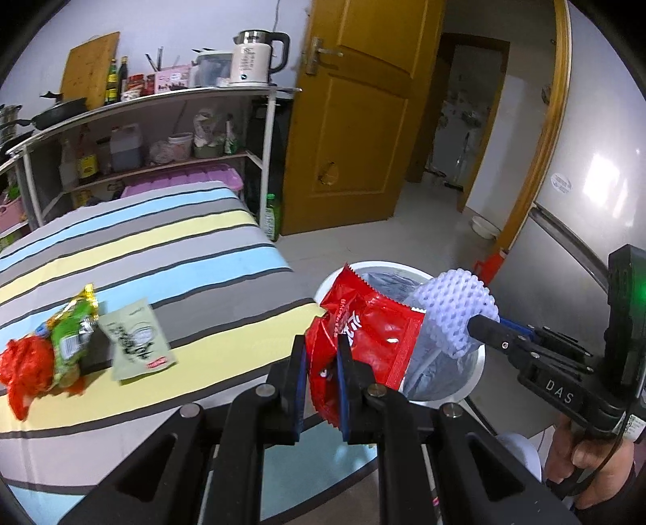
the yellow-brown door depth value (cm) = 98.6
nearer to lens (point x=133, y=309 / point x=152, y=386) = point x=152, y=386
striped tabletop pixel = x=162, y=259
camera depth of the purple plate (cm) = not in this picture
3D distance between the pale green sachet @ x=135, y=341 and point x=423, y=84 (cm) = 161.4
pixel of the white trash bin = x=477, y=364
